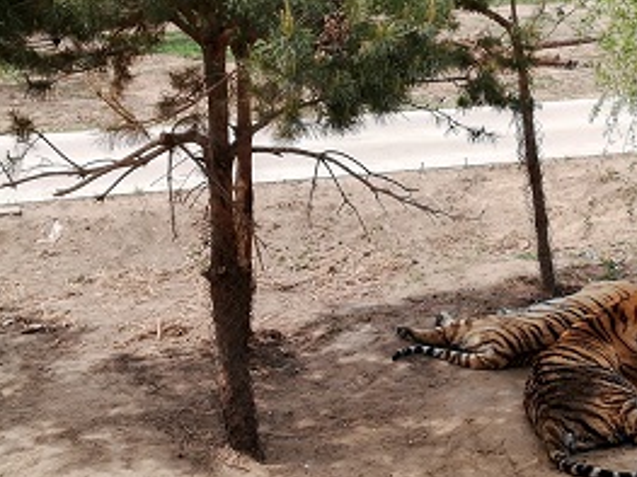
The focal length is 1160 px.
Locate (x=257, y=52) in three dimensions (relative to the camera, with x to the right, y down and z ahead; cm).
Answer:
(-33, -102, 642)

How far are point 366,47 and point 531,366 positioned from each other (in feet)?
12.9

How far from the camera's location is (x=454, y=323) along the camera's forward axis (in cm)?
1009

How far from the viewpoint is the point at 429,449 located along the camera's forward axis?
827cm

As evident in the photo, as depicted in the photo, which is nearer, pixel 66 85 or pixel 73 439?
pixel 73 439

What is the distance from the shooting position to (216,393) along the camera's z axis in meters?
9.55

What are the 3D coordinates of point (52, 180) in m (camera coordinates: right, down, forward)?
(-3.17, -0.69, 14.23)

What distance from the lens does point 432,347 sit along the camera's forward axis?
9.95m

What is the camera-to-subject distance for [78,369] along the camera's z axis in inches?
401

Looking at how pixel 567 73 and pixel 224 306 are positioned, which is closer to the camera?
pixel 224 306

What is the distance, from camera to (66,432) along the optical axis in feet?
29.2

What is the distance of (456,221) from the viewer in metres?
13.4

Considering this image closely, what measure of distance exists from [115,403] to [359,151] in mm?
7601

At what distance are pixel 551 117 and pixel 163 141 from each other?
11.0 metres

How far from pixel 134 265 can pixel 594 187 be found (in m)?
5.64

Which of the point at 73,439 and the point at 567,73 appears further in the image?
the point at 567,73

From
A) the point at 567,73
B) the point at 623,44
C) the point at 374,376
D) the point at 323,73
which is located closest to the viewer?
the point at 323,73

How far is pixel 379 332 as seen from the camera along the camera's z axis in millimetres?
10566

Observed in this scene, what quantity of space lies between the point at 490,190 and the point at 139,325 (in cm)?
510

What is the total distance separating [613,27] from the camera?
766cm

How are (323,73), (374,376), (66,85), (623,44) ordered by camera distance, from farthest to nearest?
(66,85)
(374,376)
(623,44)
(323,73)

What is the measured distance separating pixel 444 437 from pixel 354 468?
0.75m

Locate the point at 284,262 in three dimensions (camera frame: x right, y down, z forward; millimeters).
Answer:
(-359, 263, 12661)
